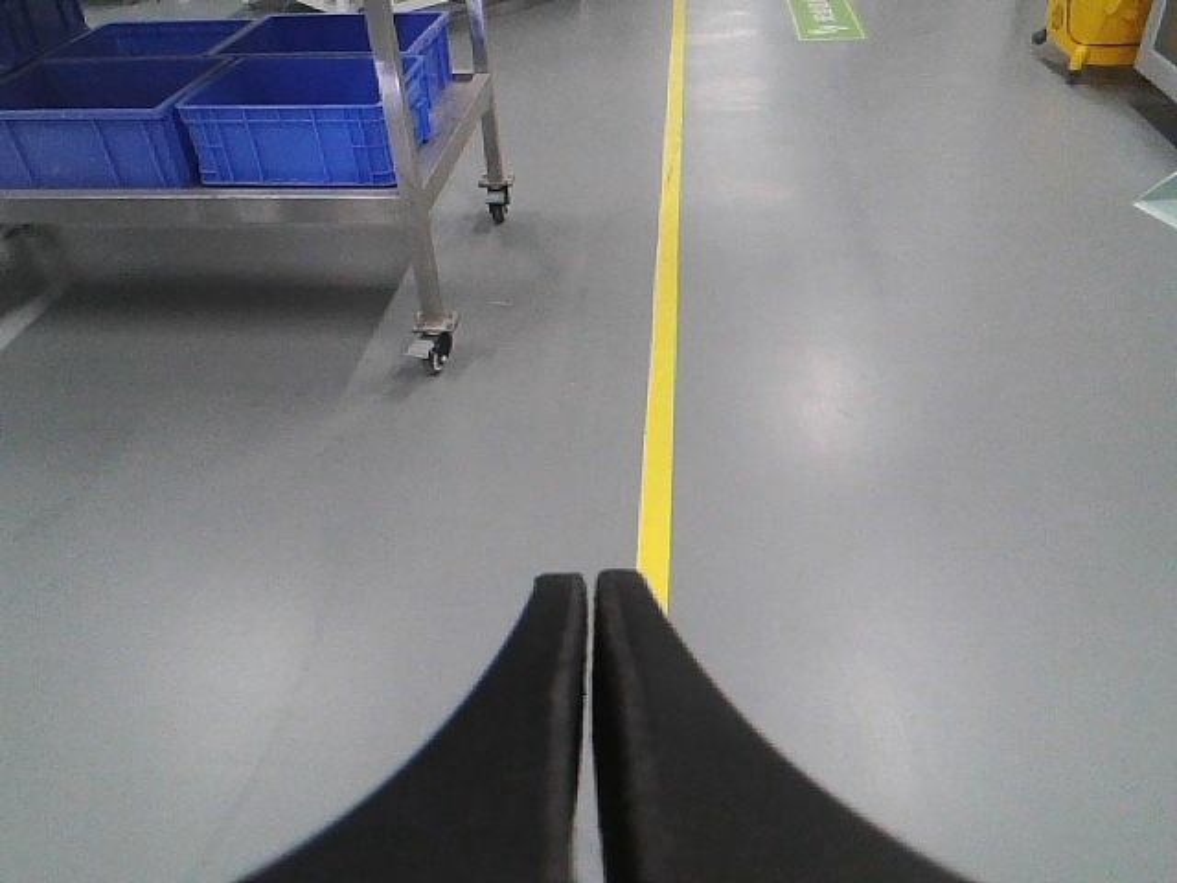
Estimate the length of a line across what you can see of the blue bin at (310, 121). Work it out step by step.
Real size: about 41.0 cm
Opposite edges: (184, 121), (385, 121)
Size in the image = 385 - 184 = 201 px
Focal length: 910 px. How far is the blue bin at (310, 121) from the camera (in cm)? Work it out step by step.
Distance from the camera = focal length * real size / size in the image = 910 * 41.0 / 201 = 185.6 cm
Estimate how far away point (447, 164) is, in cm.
195.4
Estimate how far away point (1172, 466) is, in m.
1.624
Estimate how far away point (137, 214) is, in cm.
182.2
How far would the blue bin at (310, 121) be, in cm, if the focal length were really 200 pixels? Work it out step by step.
Distance from the camera = focal length * real size / size in the image = 200 * 41.0 / 201 = 40.8 cm
